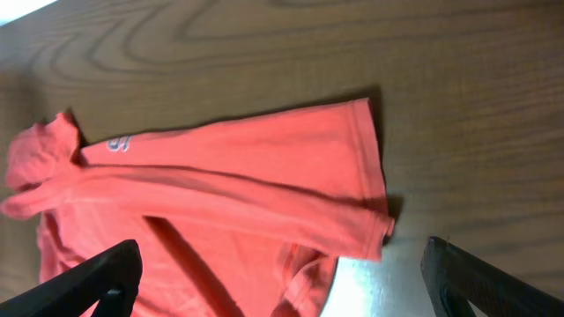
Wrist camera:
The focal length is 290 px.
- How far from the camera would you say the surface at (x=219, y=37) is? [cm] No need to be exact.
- Maybe 33 centimeters.
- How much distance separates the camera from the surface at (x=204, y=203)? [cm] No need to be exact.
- Maybe 36 centimeters.
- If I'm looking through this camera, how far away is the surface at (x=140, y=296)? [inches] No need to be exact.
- That's 17 inches.
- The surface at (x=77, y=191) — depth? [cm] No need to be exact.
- About 48 centimeters.
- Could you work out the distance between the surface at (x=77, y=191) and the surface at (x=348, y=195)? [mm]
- The distance is about 461 millimeters.
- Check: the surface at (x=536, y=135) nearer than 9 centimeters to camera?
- No
